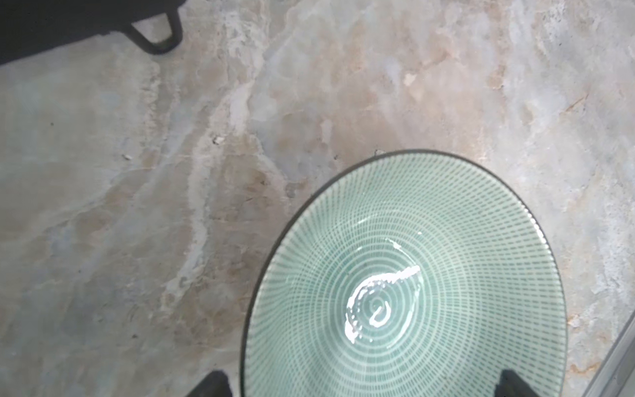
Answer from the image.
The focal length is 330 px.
Of the spot at pixel (25, 5) and the spot at pixel (392, 8), the one in front from the camera's view is the spot at pixel (25, 5).
Looking through the camera, the spot at pixel (122, 388) is about 13.5 centimetres away.
Of the spot at pixel (209, 333) and the spot at pixel (516, 187), the one in front from the camera's view is the spot at pixel (209, 333).
The distance from the camera to the spot at pixel (224, 158) is 14.8 centimetres.
